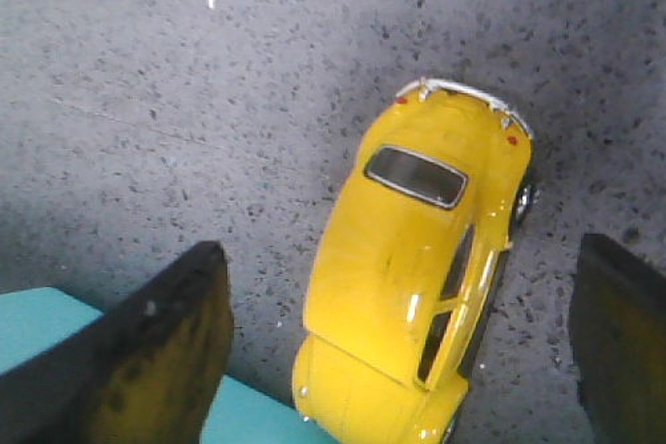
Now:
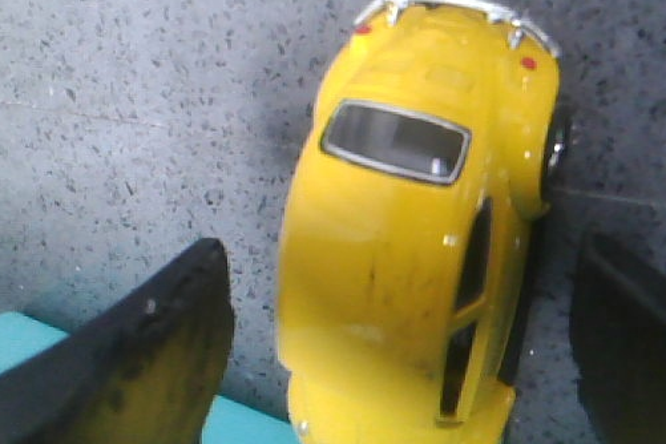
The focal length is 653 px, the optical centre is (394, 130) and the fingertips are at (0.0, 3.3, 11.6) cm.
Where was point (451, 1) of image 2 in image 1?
[465, 92]
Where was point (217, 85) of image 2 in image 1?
[277, 125]
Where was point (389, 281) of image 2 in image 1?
[399, 268]
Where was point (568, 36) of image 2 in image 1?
[541, 128]
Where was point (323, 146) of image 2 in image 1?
[366, 173]
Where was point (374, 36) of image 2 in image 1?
[408, 106]
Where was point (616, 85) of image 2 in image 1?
[569, 166]
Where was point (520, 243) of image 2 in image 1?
[489, 266]
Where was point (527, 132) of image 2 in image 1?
[504, 186]
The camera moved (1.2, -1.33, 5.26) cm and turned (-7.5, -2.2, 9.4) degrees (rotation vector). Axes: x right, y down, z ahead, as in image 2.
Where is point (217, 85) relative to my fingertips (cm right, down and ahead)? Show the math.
Match in image 1: (277, 125)
Lens distortion: small
Corrected for the turn = (277, 125) rotated by (7.5, 2.2, -9.4) degrees = (296, 57)
Shift in x = 296 - 217 = 79 px
Pixels from centre = 296 - 394 = -98 px
Depth = (focal length × move right - pixels from centre × move ahead) / shift = (653 × 1.2 - (-98) × 5.26) / 79 = (783.6 - (-515.48)) / 79 = 1299.08 / 79 = 16.4 cm
Right of the camera = (x - centre x) × depth / focal length = (217 - 394) × 16.4 / 653 = -4.4 cm
Down from the camera = (y - centre y) × depth / focal length = (85 - 130) × 16.4 / 653 = -1.1 cm
From the fingertips = (right, down, depth) - fingertips = (-4.4, -1.1, 16.4) - (0.0, 3.3, 11.6) = (-4.4, -4.4, 4.8) cm
Would the fingertips close on that exact spot? no
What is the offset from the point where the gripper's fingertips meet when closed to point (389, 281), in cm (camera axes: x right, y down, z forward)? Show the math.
Match in image 1: (399, 268)
Lens distortion: small
Corrected for the turn = (399, 268) rotated by (7.5, 2.2, -9.4) degrees = (439, 176)
Shift in y = 176 - 281 = -105 px
Pixels from centre = 176 - 130 = 46 px
Depth = (focal length × move down - pixels from centre × move ahead) / shift = (653 × (-1.33) - 46 × 5.26) / (-105) = (-868.49 - 241.96) / (-105) = -1110.45 / (-105) = 10.6 cm
Right of the camera = (x - centre x) × depth / focal length = (389 - 394) × 10.6 / 653 = -0.1 cm
Down from the camera = (y - centre y) × depth / focal length = (281 - 130) × 10.6 / 653 = 2.5 cm
From the fingertips = (right, down, depth) - fingertips = (-0.1, 2.5, 10.6) - (0.0, 3.3, 11.6) = (-0.1, -0.8, -1.0) cm
Would the fingertips close on that exact spot? maybe
